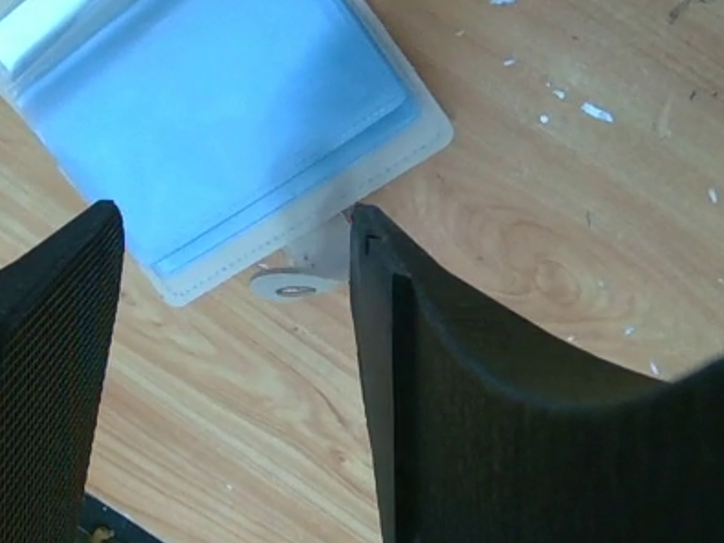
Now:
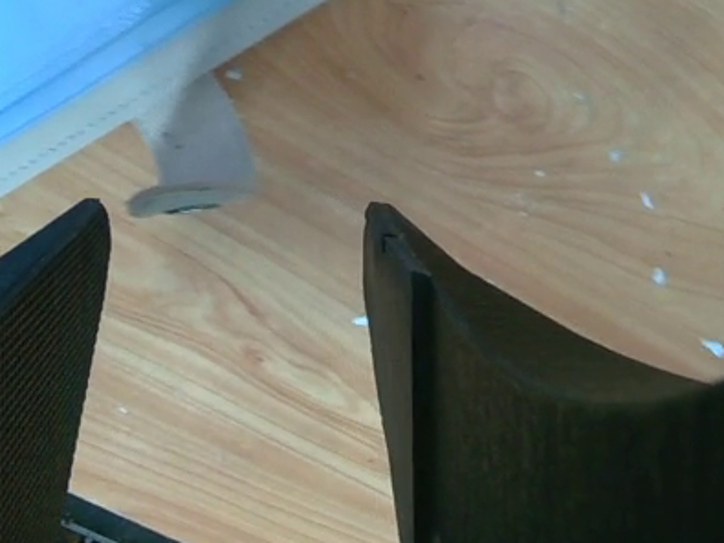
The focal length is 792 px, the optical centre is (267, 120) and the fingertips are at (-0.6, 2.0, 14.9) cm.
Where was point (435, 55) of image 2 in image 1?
[493, 244]
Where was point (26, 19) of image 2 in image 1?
[210, 178]
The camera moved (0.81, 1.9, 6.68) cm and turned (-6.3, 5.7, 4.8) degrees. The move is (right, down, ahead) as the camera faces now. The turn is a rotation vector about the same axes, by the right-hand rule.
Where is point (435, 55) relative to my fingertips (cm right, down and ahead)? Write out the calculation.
Match in image 1: (493, 244)
Lens distortion: small
Without the rotation = (493, 244) rotated by (6.3, -5.7, -4.8) degrees = (414, 139)
Disparity in y = 139 − 55 = 84 px
Pixels from centre = 139 − 120 = 19 px
Depth = (focal length × move down − pixels from centre × move ahead) / disparity = (792 × 1.9 − 19 × 6.68) / 84 = (1504.8 − 126.92) / 84 = 1377.88 / 84 = 16.4 cm
Right of the camera = (x − centre x) × depth / focal length = (435 − 267) × 16.4 / 792 = 3.5 cm
Down from the camera = (y − centre y) × depth / focal length = (55 − 120) × 16.4 / 792 = -1.3 cm
Offset = (right, down, depth) − fingertips = (3.5, -1.3, 16.4) − (-0.6, 2.0, 14.9) = (4.1, -3.3, 1.5) cm
Between the fingers? no
